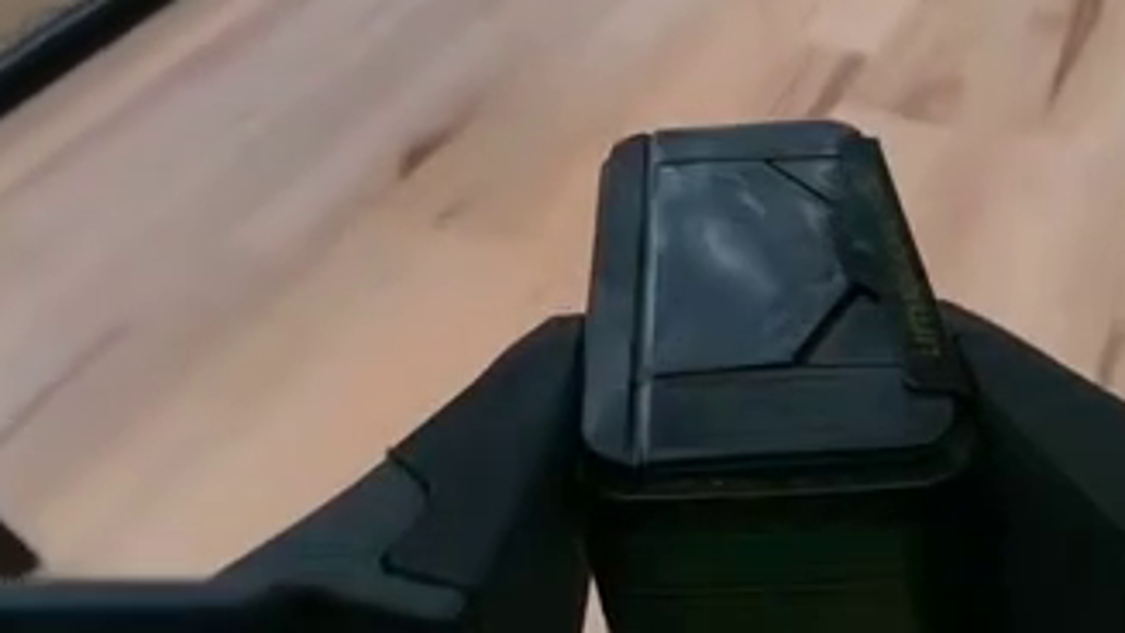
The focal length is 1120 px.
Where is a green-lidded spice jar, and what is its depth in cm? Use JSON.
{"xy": [775, 428], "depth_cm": 8.3}
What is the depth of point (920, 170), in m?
0.374
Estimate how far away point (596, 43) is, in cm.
45.9
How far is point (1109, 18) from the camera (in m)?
0.421
